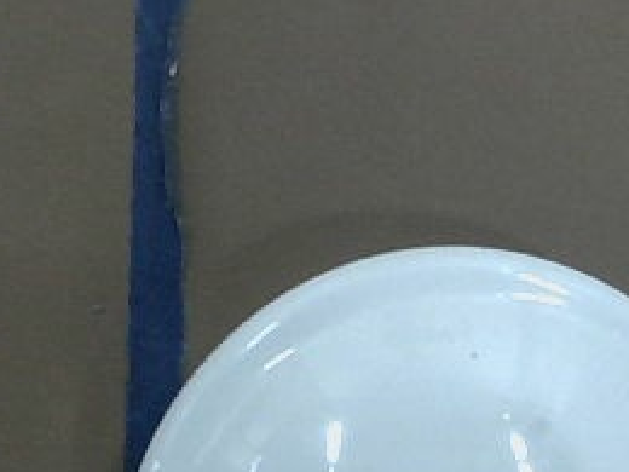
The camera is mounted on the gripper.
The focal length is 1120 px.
Give me the range from the camera to the surface at 252,190.
0.198 m
How far does the surface at 136,289 lie from the point of view of this shot?
0.198 m
How much distance separates the camera from the surface at 279,243?
0.199 m
How far does the surface at 456,37 lie from the point of view of this shot?
0.197 m
depth of the surface at 158,202
0.197 m
How far off is the surface at 158,202 from the surface at 456,37?
0.060 m
